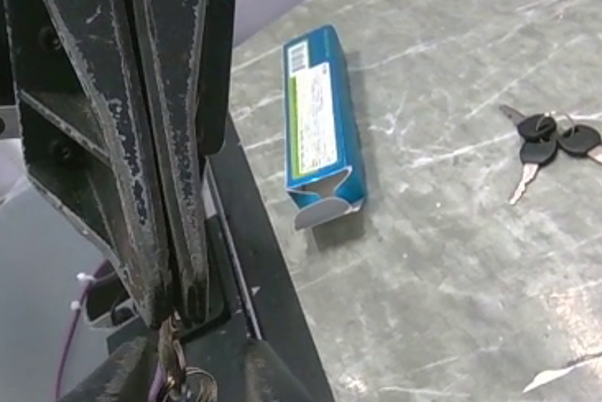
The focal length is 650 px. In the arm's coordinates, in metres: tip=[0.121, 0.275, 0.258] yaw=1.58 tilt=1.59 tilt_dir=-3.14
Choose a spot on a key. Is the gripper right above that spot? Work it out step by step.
Key: at (581, 142)
Where the gripper would land: (196, 352)
Offset right in the picture ≈ 0.125 m
Offset up in the picture ≈ 0.250 m
Picture right, in the arm's axes = (cos(yaw), sin(yaw)) = (cos(1.58), sin(1.58)) = (-0.009, 1.000)
Picture up, in the arm's axes = (-sin(yaw), cos(yaw)) = (-1.000, -0.009)
Move = offset right × picture right + offset up × picture up = 0.125 × (-0.009, 1.000) + 0.250 × (-1.000, -0.009) = (-0.251, 0.123) m
Target = tip + move = (0.121, 0.275) + (-0.251, 0.123) = (-0.130, 0.398) m
Length of the move = √((-0.251)² + 0.123²) = 0.280 m
Lined up (within 0.02 m)? 0.280 ≥ 0.02, so no
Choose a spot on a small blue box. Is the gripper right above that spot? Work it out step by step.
Small blue box: at (326, 168)
Where the gripper would land: (196, 352)
Offset right in the picture ≈ -0.032 m, ignoring height (the point only appears right of the landing spot because of the viewpoint)
Offset up in the picture ≈ 0.286 m
Picture right, in the arm's axes = (cos(yaw), sin(yaw)) = (cos(1.58), sin(1.58)) = (-0.009, 1.000)
Picture up, in the arm's axes = (-sin(yaw), cos(yaw)) = (-1.000, -0.009)
Move = offset right × picture right + offset up × picture up = -0.032 × (-0.009, 1.000) + 0.286 × (-1.000, -0.009) = (-0.286, -0.035) m
Target = tip + move = (0.121, 0.275) + (-0.286, -0.035) = (-0.165, 0.240) m
Length of the move = √((-0.286)² + (-0.035)²) = 0.288 m
Lined up (within 0.02 m)? 0.288 ≥ 0.02, so no
